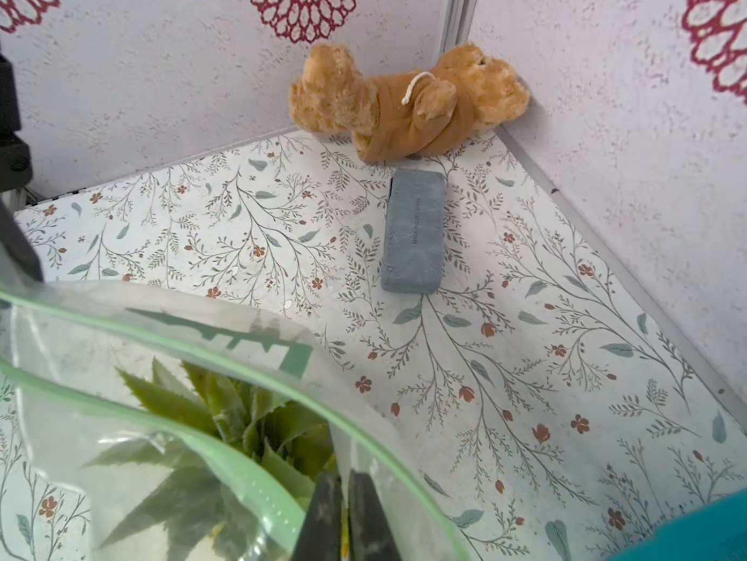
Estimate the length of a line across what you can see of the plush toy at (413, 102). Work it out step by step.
Actual span ≈ 31.2 cm
Edge pixels: (289, 103), (527, 102)
Span in pixels = √((527 − 289)² + (103 − 102)²) = 238 px
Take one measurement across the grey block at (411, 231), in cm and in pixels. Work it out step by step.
Actual span ≈ 6.8 cm
Edge pixels: (385, 229), (443, 234)
Span in pixels = √((443 − 385)² + (234 − 229)²) = 58 px
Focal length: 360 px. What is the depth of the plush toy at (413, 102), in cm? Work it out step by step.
Depth = focal length × actual span ÷ span in pixels = 360 × 31.2 ÷ 238 = 47.2 cm
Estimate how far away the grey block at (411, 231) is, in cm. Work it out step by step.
Depth = focal length × actual span ÷ span in pixels = 360 × 6.8 ÷ 58 = 42.2 cm
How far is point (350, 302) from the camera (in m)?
0.426
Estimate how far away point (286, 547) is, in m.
0.069
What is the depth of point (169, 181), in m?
0.528
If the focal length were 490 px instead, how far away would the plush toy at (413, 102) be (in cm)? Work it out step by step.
Depth = focal length × actual span ÷ span in pixels = 490 × 31.2 ÷ 238 = 64.2 cm
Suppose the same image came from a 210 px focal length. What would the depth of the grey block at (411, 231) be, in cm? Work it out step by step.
Depth = focal length × actual span ÷ span in pixels = 210 × 6.8 ÷ 58 = 24.6 cm
